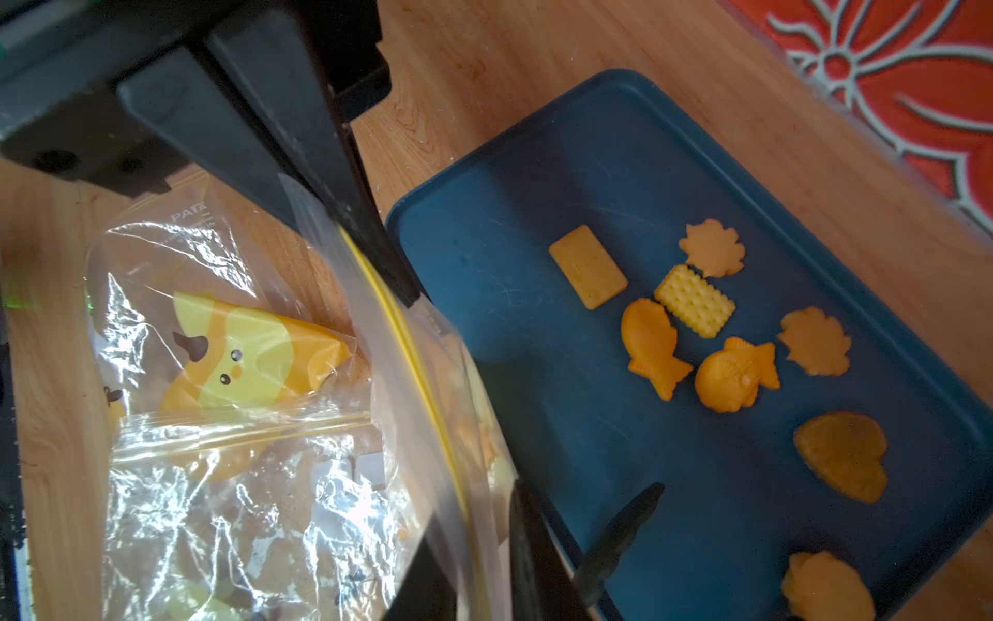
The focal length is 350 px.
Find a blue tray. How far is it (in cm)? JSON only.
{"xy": [608, 162], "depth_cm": 29.7}
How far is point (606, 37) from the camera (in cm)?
34.5
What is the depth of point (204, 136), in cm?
8.5
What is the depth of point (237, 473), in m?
0.23
